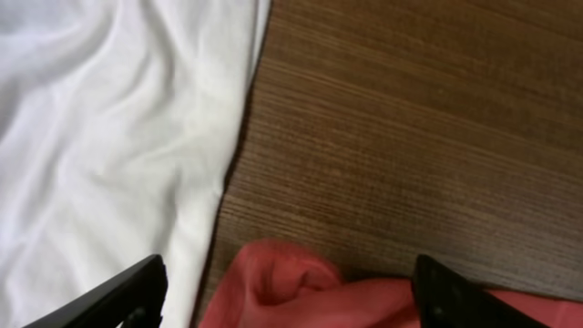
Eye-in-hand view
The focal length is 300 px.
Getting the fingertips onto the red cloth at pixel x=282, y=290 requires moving 0.3 cm left, 3.9 cm down and 2.6 cm forward.
